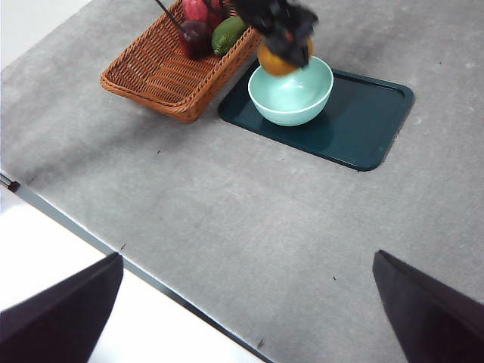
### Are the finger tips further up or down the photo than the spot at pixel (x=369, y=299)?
up

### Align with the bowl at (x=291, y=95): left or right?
right

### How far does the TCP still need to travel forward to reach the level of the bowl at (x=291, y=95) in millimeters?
443 mm

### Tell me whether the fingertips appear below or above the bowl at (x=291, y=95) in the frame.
below

